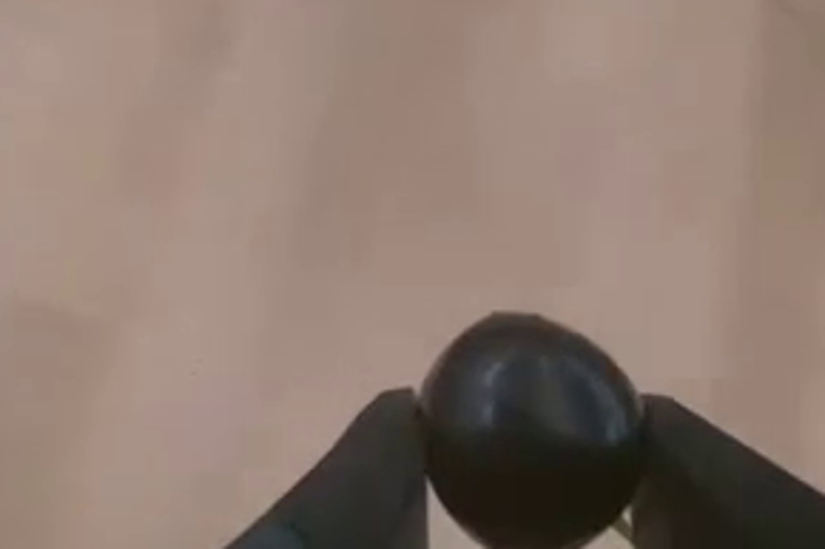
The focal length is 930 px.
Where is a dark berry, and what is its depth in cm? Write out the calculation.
Location: (527, 439)
Endpoints: (445, 351), (614, 520)
Size in pixels = √((614 - 445)² + (520 - 351)²) = 239 px
Physical size ≈ 2.5 cm
Distance = focal length × physical size / size in pixels = 930 × 2.5 / 239 = 9.7 cm
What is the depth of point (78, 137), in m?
0.347
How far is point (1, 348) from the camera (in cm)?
31.9
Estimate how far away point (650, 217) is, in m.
0.408
